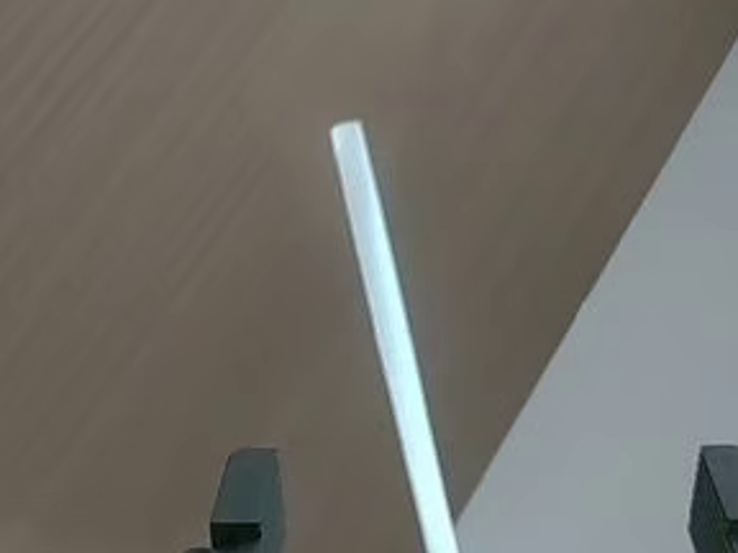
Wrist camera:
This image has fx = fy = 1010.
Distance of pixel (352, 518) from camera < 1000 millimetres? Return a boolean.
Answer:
True
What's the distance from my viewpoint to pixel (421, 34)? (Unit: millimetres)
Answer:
597 millimetres.
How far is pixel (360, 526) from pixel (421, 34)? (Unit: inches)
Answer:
14.1 inches.
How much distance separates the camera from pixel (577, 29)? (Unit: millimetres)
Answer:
720 millimetres.
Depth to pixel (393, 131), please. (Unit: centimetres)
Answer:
61.2 centimetres.
